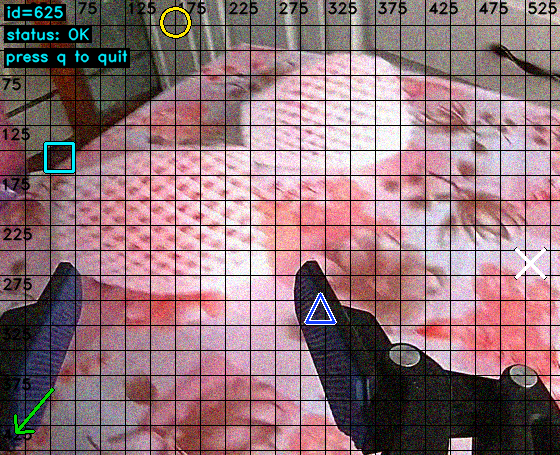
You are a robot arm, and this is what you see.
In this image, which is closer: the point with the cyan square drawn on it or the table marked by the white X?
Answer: table marked by the white X
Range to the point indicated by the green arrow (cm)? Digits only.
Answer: 6.1
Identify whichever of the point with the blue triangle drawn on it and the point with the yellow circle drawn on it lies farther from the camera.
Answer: point with the yellow circle drawn on it
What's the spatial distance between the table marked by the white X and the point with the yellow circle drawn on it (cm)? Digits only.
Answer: 108.4
